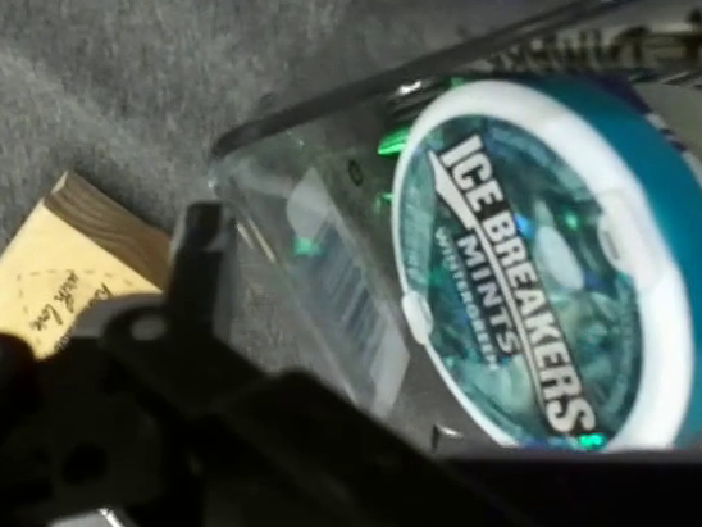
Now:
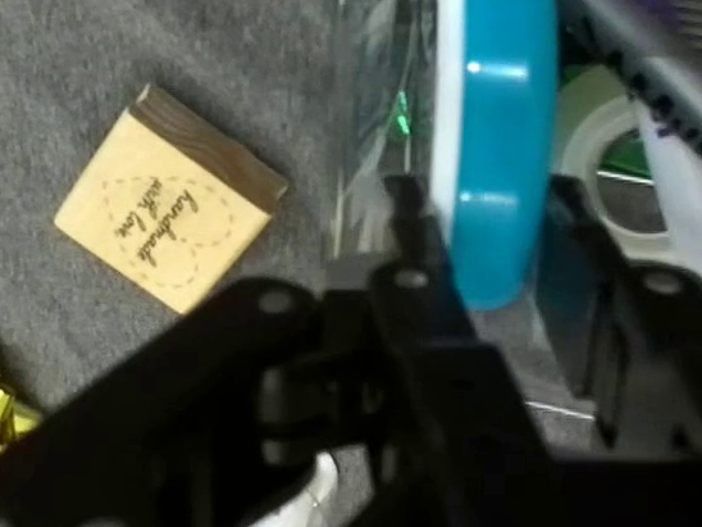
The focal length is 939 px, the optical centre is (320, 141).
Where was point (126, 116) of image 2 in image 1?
[41, 206]
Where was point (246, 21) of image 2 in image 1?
[169, 108]
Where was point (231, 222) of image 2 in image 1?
hidden
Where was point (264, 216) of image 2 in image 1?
hidden
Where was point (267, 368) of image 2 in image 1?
on the gripper
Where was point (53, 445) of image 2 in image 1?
on the gripper
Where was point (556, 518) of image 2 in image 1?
on the gripper
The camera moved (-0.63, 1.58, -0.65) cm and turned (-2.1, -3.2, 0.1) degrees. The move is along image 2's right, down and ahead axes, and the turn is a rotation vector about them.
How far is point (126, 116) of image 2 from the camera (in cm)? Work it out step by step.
In image 1: (41, 206)
Lens distortion: small
With the camera's turn undone = (41, 206) rotated by (2.1, 3.2, -0.1) degrees = (98, 171)
Disparity in y = 171 - 116 = 55 px
Pixels from centre = 171 - 141 = 30 px
Depth = (focal length * move down - pixels from centre * move ahead) / disparity = (939 * 1.58 - 30 * (-0.65)) / 55 = (1483.62 - (-19.5)) / 55 = 1503.12 / 55 = 27.3 cm
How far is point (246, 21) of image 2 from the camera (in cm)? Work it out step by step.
In image 1: (169, 108)
Lens distortion: small
With the camera's turn undone = (169, 108) rotated by (2.1, 3.2, -0.1) degrees = (222, 74)
Disparity in y = 74 - 21 = 53 px
Pixels from centre = 74 - 141 = -67 px
Depth = (focal length * move down - pixels from centre * move ahead) / disparity = (939 * 1.58 - (-67) * (-0.65)) / 53 = (1483.62 - 43.55) / 53 = 1440.07 / 53 = 27.2 cm
